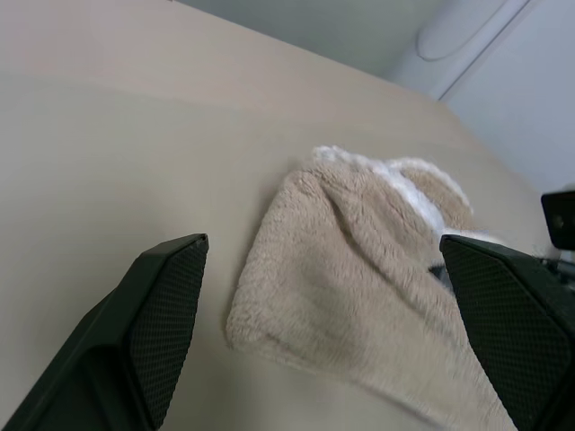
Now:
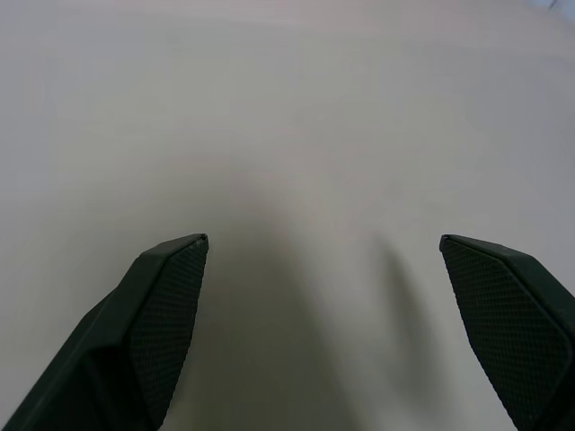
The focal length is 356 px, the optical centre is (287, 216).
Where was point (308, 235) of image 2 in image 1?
hidden
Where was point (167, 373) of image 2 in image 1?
on the gripper
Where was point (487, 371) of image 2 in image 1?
on the gripper
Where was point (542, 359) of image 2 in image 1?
on the gripper
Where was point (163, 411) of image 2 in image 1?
on the gripper
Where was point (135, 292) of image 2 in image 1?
on the gripper
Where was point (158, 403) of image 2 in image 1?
on the gripper
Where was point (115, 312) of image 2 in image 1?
on the gripper
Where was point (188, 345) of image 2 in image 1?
on the gripper
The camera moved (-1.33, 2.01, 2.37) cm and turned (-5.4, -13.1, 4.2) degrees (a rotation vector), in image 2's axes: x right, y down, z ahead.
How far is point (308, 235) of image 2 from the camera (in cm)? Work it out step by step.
Same point in image 1: hidden, so can't triangulate
Estimated depth ~ 13.8 cm
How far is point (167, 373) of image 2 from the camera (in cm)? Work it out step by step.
Same point in image 1: it moves with the camera, so can't triangulate
Estimated depth ~ 7.1 cm
